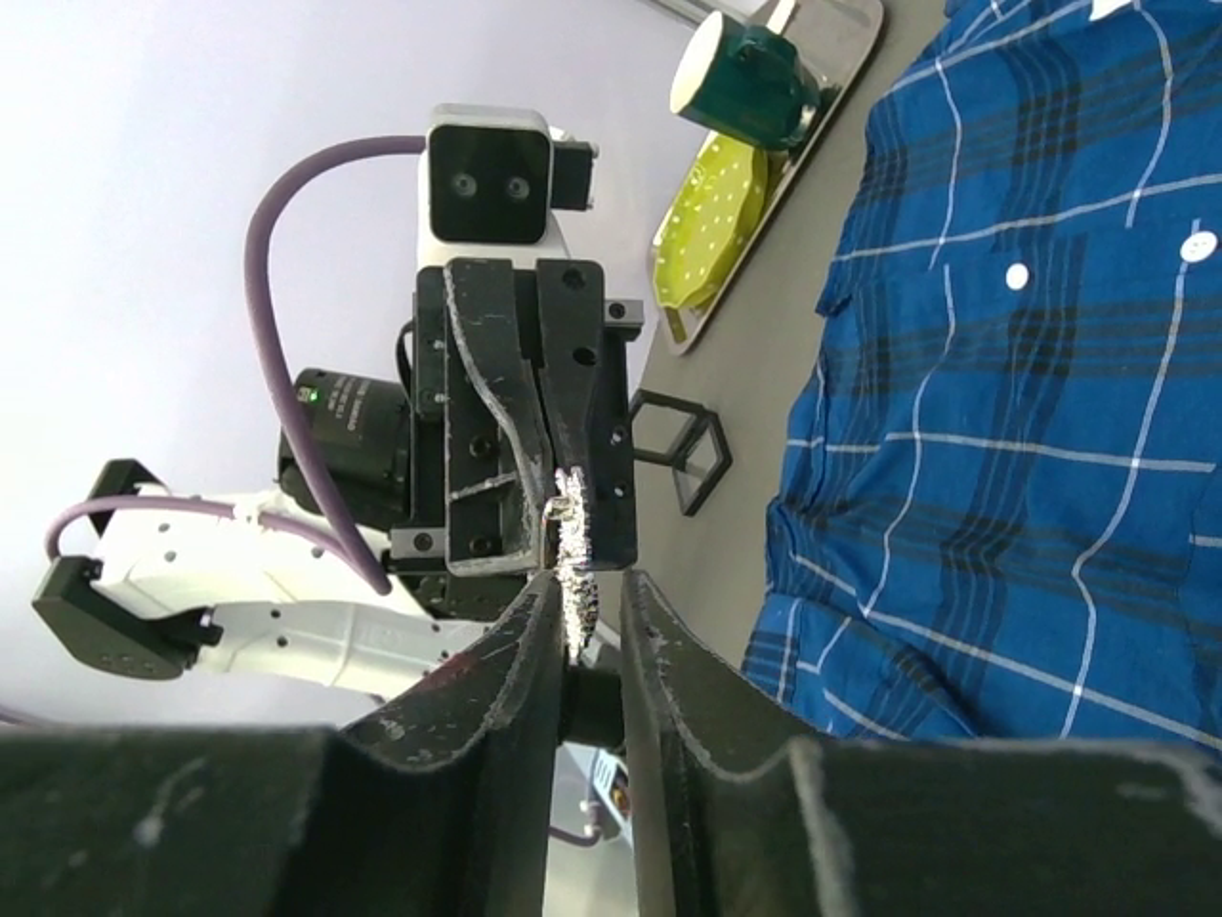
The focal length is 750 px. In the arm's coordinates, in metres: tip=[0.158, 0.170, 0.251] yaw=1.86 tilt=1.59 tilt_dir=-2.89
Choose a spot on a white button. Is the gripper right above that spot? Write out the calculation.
White button: at (1198, 247)
Where the gripper would land: right of the picture
Offset right in the picture ≈ 0.073 m, ignoring height (the point only appears left of the landing spot because of the viewpoint)
Offset up in the picture ≈ 0.181 m
Picture right, in the arm's axes = (cos(yaw), sin(yaw)) = (cos(1.86), sin(1.86)) = (-0.285, 0.958)
Picture up, in the arm's axes = (-sin(yaw), cos(yaw)) = (-0.958, -0.285)
Move = offset right × picture right + offset up × picture up = 0.073 × (-0.285, 0.958) + 0.181 × (-0.958, -0.285) = (-0.194, 0.018) m
New position = tip + move = (0.158, 0.170) + (-0.194, 0.018) = (-0.036, 0.188) m
Distance to move = √((-0.194)² + 0.018²) = 0.195 m
Lined up (within 0.02 m)? 0.195 ≥ 0.02, so no
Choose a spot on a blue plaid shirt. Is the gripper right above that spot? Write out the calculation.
Blue plaid shirt: at (995, 516)
Where the gripper would land: right of the picture
Offset right in the picture ≈ -0.057 m
Offset up in the picture ≈ 0.136 m
Picture right, in the arm's axes = (cos(yaw), sin(yaw)) = (cos(1.86), sin(1.86)) = (-0.285, 0.958)
Picture up, in the arm's axes = (-sin(yaw), cos(yaw)) = (-0.958, -0.285)
Move = offset right × picture right + offset up × picture up = -0.057 × (-0.285, 0.958) + 0.136 × (-0.958, -0.285) = (-0.114, -0.093) m
New position = tip + move = (0.158, 0.170) + (-0.114, -0.093) = (0.044, 0.077) m
Distance to move = √((-0.114)² + (-0.093)²) = 0.147 m
Lined up (within 0.02 m)? 0.147 ≥ 0.02, so no
